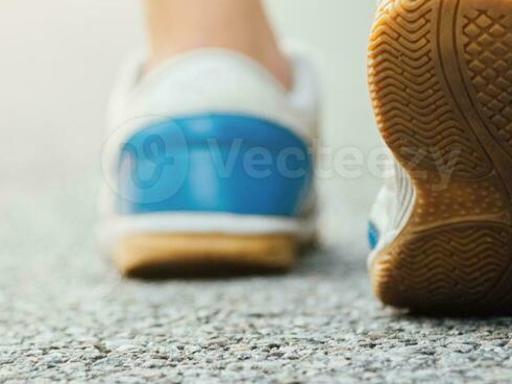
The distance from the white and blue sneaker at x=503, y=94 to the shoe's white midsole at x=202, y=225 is 19.7 centimeters.
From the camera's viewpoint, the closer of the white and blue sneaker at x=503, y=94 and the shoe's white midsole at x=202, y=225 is the white and blue sneaker.
